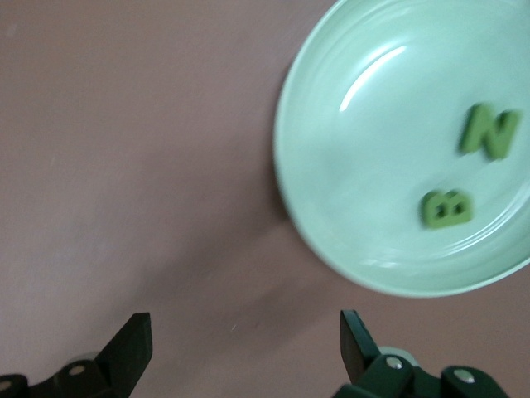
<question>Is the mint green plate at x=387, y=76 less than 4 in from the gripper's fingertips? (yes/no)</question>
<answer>no</answer>
